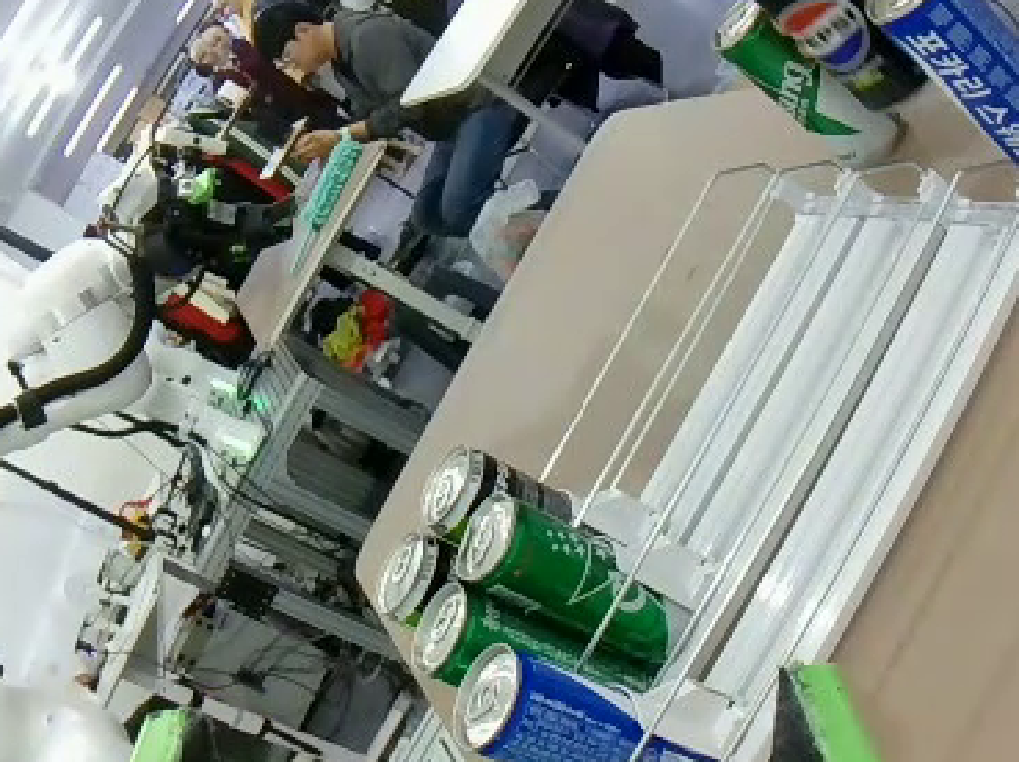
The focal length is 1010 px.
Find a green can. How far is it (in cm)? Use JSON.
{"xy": [523, 553], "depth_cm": 50.1}
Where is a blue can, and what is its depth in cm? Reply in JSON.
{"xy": [920, 1], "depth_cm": 42.7}
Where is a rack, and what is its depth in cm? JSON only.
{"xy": [755, 517], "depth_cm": 56.6}
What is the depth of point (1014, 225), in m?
0.48
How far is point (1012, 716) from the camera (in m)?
0.37
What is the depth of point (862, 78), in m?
0.55
